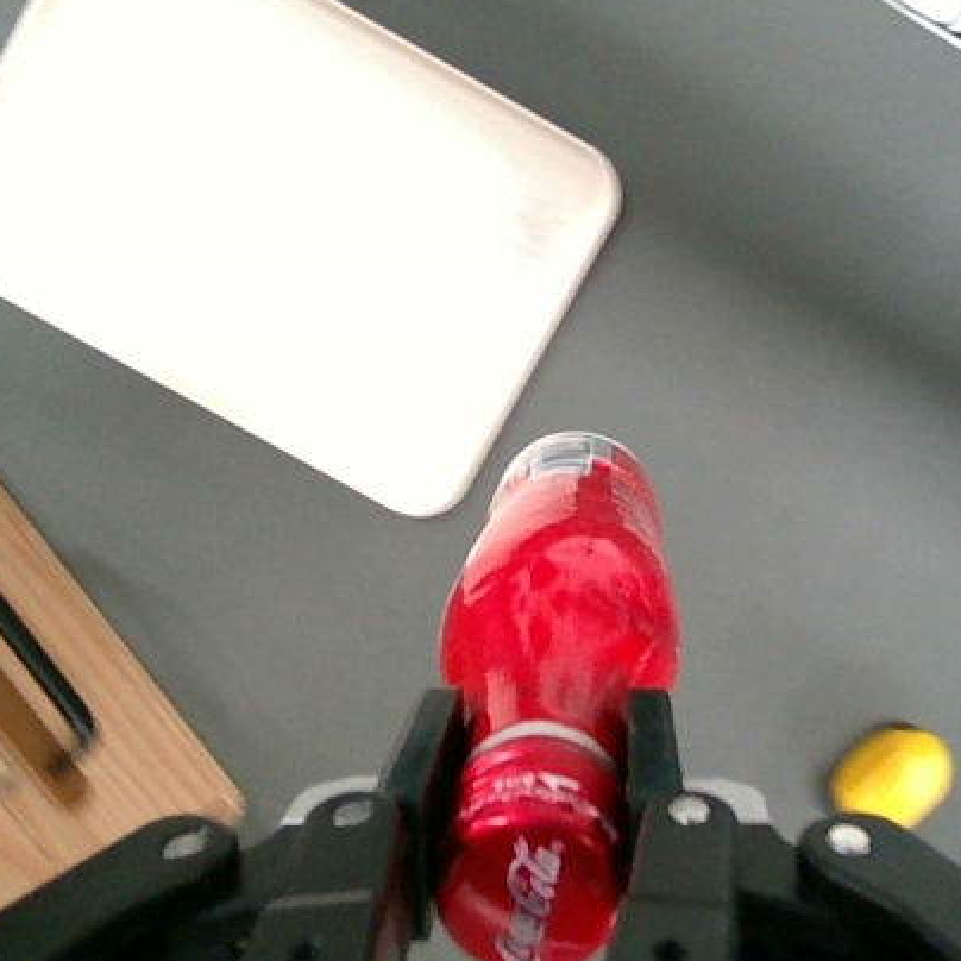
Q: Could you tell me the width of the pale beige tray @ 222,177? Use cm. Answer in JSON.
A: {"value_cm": 26.9}
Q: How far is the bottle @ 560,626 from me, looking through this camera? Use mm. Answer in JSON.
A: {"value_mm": 159}
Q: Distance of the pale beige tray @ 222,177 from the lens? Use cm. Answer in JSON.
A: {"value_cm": 58.8}
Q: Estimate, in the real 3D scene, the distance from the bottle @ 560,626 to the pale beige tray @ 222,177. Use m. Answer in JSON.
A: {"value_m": 0.525}
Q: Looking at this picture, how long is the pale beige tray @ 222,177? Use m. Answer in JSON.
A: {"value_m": 0.390}
